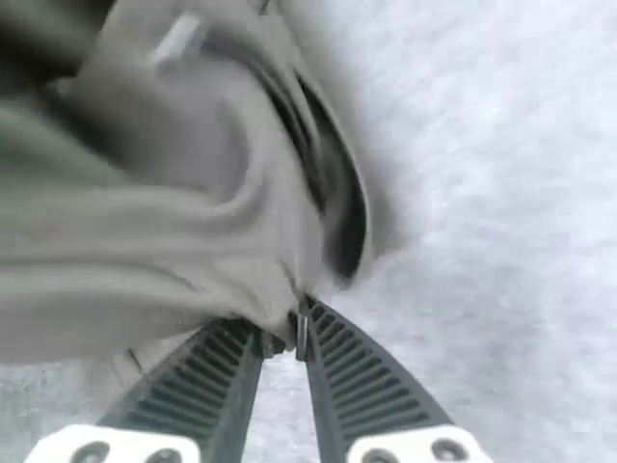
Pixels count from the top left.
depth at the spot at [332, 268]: 23.3 centimetres
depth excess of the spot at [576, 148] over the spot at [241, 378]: 15.4 centimetres
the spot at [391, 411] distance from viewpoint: 8.9 centimetres
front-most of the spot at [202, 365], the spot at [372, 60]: the spot at [202, 365]
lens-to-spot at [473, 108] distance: 23.9 centimetres
